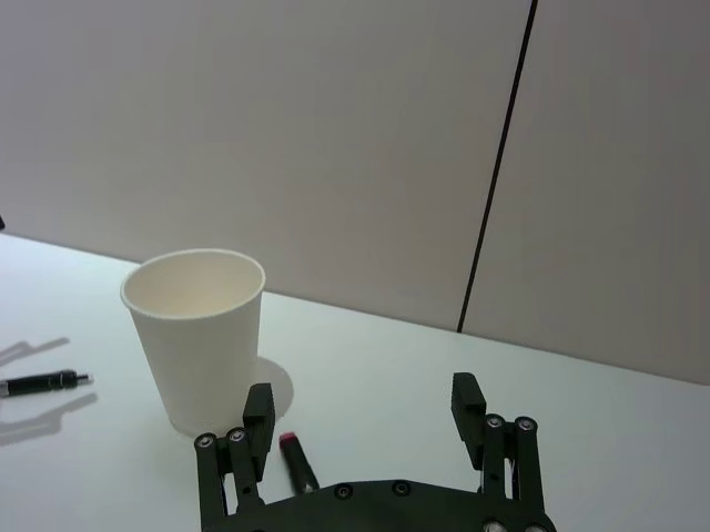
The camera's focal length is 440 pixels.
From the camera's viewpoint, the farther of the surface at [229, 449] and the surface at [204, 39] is the surface at [204, 39].
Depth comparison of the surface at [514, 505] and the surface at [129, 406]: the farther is the surface at [129, 406].
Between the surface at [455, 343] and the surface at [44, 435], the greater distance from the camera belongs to the surface at [455, 343].
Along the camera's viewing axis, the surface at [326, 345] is 42 cm out.
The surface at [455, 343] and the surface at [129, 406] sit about 29 cm from each other.
